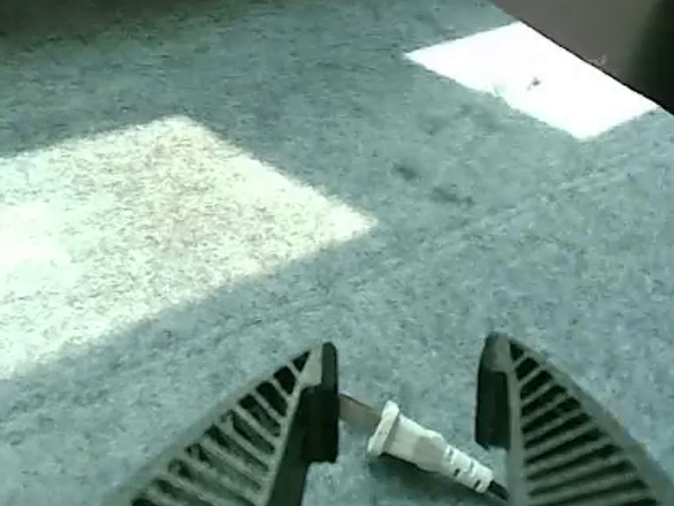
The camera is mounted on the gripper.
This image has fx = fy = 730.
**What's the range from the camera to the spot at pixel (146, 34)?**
43.9cm

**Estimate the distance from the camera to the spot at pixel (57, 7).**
44.7cm

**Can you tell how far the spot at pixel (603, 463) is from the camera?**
9.3cm

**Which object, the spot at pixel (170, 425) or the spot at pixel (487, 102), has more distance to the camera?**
the spot at pixel (487, 102)

